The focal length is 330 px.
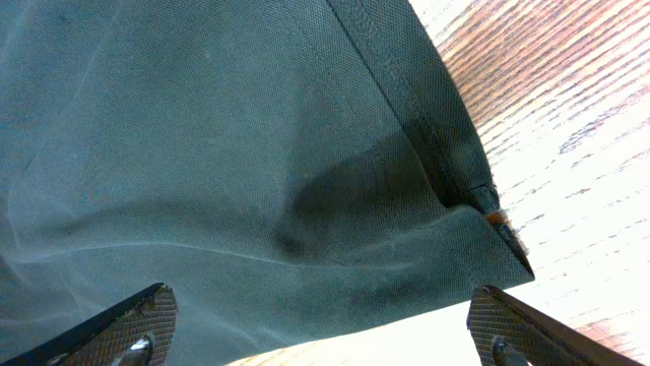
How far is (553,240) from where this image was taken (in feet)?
0.45

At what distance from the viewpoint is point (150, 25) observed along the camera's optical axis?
0.14 metres

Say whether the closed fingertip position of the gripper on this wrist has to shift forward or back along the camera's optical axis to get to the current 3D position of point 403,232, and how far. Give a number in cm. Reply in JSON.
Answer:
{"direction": "forward", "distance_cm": 5.6}

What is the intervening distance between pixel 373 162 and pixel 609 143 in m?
0.09

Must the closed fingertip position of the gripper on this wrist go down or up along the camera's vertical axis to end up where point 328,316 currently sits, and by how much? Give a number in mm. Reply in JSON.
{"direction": "down", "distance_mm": 44}

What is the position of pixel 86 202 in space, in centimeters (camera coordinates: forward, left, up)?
(21.0, 15.1, -1.4)

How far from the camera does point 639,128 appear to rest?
11.1 cm

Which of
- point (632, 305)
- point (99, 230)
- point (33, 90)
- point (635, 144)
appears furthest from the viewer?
point (99, 230)

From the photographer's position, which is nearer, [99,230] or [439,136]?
[439,136]

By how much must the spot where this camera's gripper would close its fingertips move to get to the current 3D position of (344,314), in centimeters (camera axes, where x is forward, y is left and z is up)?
(9.3, -1.3, -4.1)

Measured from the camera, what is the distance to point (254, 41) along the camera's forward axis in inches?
5.31

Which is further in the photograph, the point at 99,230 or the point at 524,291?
the point at 99,230

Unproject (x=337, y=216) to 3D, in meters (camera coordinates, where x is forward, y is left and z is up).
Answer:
(0.159, -0.008, -0.016)

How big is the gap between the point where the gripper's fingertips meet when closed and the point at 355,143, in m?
0.07

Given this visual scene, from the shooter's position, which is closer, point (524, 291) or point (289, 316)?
point (524, 291)

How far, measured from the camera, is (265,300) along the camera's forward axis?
201 millimetres

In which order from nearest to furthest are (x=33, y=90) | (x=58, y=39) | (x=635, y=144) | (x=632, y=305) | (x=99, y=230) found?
(x=635, y=144) → (x=632, y=305) → (x=58, y=39) → (x=33, y=90) → (x=99, y=230)

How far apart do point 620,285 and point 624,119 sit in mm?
72

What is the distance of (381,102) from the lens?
0.13 m

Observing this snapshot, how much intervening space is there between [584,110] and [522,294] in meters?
0.09

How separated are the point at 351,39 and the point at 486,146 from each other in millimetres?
67

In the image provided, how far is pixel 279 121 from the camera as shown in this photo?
0.15 metres

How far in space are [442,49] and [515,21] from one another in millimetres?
24

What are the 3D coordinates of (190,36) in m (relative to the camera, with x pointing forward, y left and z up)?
(0.141, 0.057, 0.063)

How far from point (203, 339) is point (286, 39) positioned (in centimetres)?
21.7

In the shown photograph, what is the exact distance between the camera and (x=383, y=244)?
15.7cm

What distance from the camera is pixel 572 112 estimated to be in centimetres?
11.5
